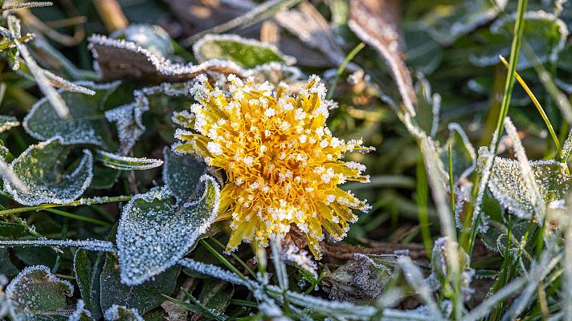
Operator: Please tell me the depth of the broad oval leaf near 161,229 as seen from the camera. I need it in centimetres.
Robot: 13.3 cm
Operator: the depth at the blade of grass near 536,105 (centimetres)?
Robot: 13.7 cm
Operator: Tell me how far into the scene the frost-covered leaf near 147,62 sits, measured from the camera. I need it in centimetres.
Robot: 15.2 cm
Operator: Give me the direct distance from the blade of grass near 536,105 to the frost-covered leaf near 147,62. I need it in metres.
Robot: 0.074 m
